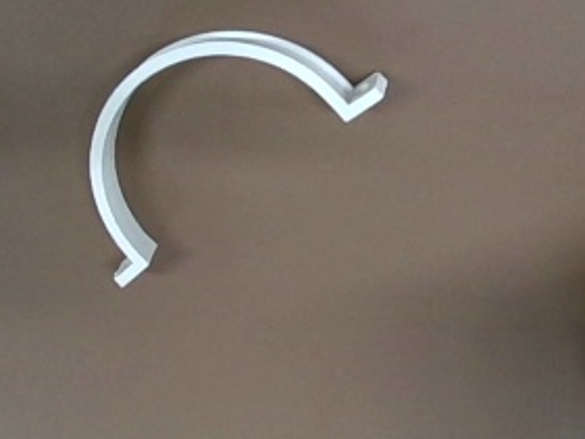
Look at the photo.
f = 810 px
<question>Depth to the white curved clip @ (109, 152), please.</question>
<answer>46.1 cm</answer>
